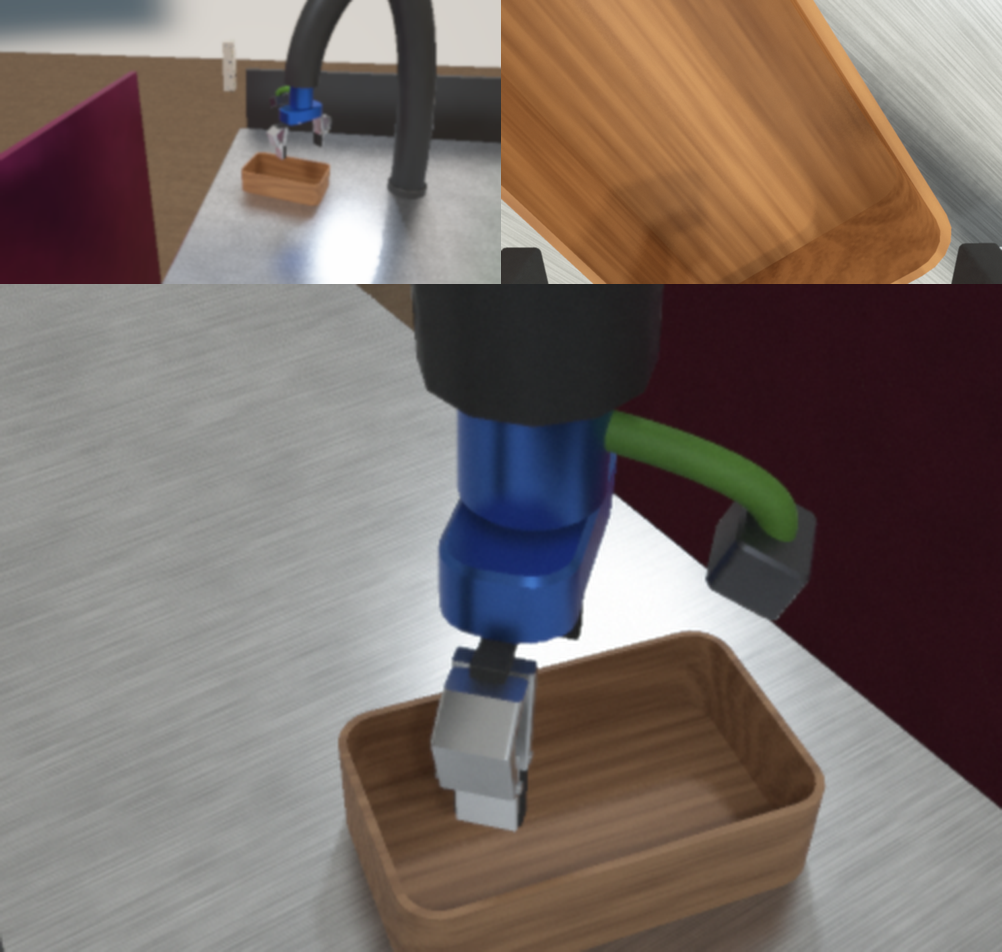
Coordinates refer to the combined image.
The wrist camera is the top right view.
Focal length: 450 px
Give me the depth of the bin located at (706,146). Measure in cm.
About 19.7 centimetres from the camera.
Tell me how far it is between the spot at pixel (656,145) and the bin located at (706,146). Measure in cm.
Straight line: 2.2 centimetres.
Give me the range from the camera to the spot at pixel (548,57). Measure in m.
Roughly 0.180 metres from the viewpoint.
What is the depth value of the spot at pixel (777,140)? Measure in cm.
Around 19.7 centimetres.
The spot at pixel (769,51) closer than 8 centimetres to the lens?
No
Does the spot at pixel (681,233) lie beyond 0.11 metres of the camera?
Yes
